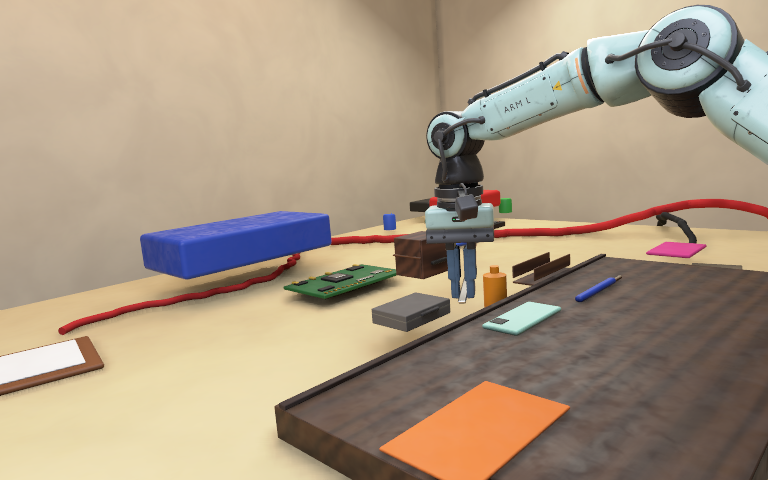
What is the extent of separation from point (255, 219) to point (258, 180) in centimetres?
88.5

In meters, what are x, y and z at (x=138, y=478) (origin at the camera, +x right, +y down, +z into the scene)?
(-0.317, 0.308, 0.696)

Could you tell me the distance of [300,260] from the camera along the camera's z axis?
6.546 ft

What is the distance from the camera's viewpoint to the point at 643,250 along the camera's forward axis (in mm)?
1750

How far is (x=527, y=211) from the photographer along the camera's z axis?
3223 millimetres

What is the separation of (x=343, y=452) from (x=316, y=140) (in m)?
2.32

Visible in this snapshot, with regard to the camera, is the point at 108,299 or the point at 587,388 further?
the point at 108,299

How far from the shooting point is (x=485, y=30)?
3205mm

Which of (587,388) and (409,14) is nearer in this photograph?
(587,388)

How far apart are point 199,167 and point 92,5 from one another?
72.0cm

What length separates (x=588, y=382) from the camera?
2.494 ft

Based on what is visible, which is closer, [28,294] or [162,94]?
[28,294]

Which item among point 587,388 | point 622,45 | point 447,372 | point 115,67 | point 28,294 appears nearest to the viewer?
point 622,45

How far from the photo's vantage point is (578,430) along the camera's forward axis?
641 mm

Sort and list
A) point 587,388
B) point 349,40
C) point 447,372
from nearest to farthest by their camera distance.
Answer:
point 587,388
point 447,372
point 349,40

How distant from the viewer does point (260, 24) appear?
100.06 inches

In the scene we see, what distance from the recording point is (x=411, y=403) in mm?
737

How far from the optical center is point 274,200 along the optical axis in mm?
2667

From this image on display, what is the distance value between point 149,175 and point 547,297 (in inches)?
68.45

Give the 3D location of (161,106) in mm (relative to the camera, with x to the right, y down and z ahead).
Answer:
(-925, -555, 2239)

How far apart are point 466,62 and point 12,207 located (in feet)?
8.27

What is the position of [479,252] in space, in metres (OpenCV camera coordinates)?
(0.338, 0.044, 1.904)

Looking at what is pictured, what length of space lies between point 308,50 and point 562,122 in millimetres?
1426
